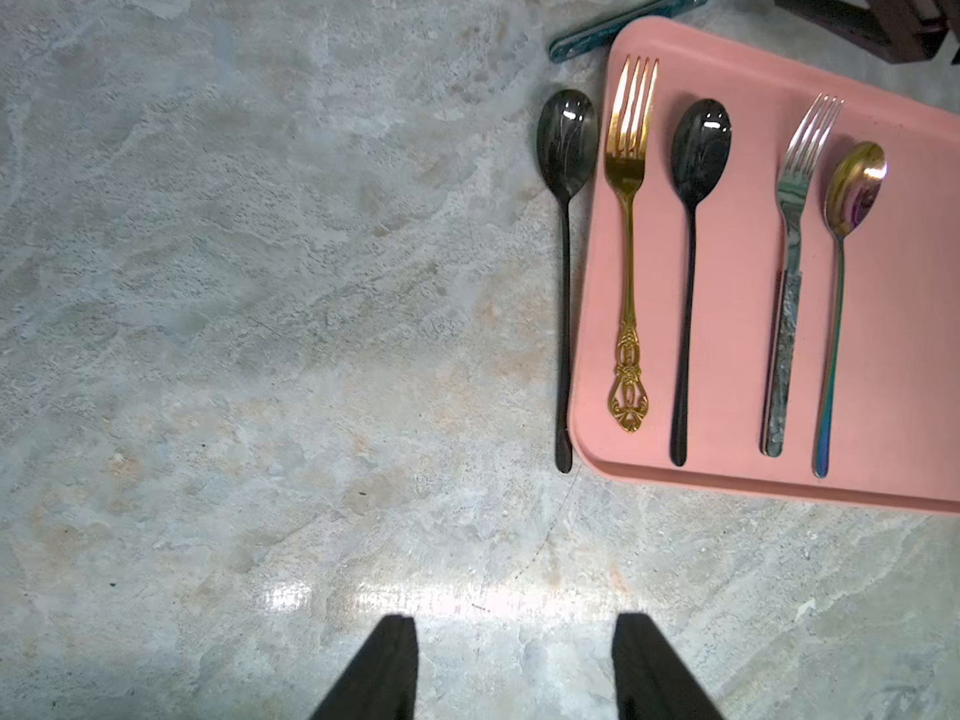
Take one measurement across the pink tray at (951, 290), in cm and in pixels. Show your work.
Physical span ≈ 27.9 cm
Opposite edges: (800, 499), (848, 78)
Span in pixels = √((848 - 800)² + (499 - 78)²) = 424 px
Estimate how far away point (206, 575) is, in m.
0.23
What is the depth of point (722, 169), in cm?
27.9
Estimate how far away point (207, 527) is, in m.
0.23
